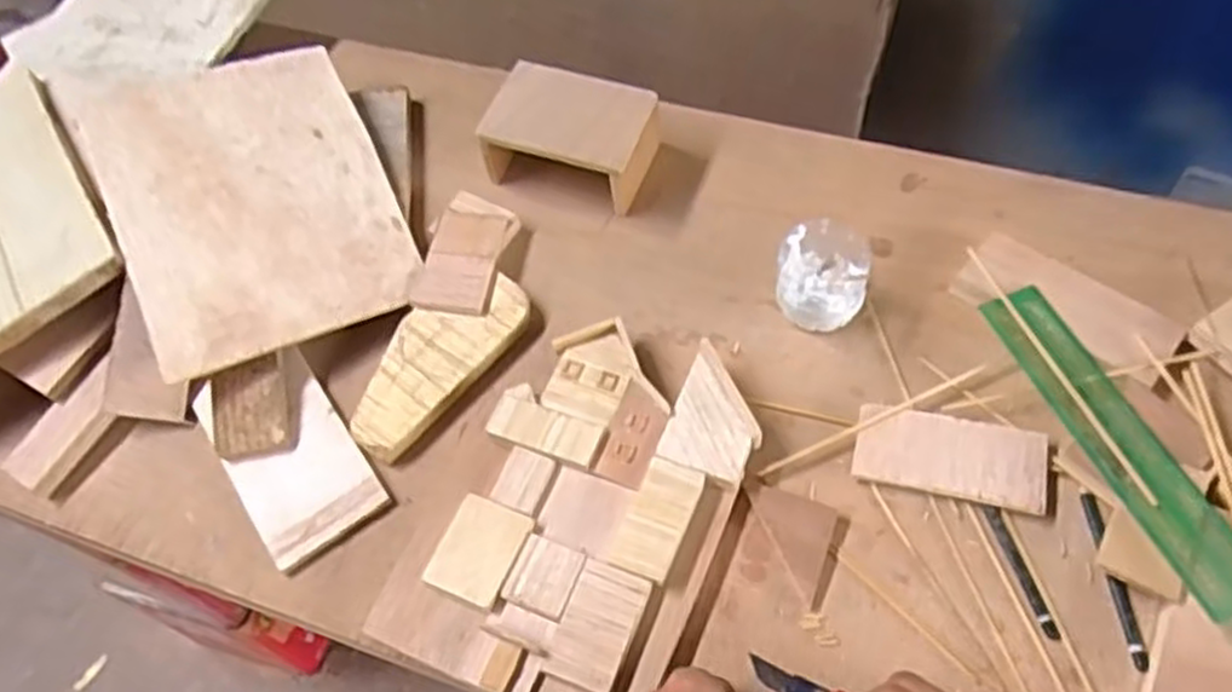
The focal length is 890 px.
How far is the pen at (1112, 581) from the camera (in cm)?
57.2
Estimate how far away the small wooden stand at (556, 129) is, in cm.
77.1
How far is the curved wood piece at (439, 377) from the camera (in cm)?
68.8
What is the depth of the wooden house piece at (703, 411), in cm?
63.9
